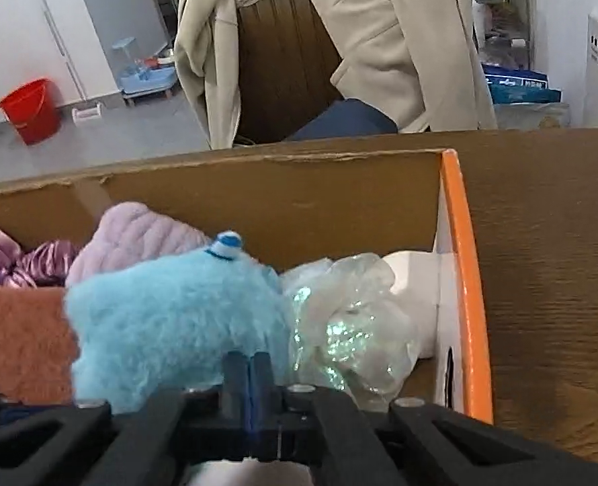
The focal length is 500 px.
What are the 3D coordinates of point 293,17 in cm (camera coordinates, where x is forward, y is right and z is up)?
(76.8, -0.3, 37.2)

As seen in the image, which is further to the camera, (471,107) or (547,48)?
(547,48)

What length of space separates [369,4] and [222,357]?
0.703 m

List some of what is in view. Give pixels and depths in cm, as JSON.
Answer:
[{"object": "box", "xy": [466, 274], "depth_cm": 14.2}, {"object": "shiny crinkled wrap", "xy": [345, 328], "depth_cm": 15.6}]

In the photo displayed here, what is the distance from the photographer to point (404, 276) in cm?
18.0

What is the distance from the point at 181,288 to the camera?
152 mm

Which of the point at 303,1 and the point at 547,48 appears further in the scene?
the point at 547,48

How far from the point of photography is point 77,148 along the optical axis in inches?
89.94

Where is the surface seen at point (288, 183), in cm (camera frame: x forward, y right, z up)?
(21.6, -0.4, 2.6)

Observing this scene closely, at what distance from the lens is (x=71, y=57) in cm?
238.5

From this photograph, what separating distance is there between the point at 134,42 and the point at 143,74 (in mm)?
278

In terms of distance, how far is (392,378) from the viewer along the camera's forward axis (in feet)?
0.519

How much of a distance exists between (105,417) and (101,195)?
180mm

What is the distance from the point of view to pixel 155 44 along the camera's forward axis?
9.623 feet

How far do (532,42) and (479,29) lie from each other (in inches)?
7.55

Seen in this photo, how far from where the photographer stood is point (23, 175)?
7.292 ft

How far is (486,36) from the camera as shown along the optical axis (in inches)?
62.56

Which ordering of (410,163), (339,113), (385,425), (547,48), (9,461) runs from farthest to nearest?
1. (547,48)
2. (339,113)
3. (410,163)
4. (385,425)
5. (9,461)
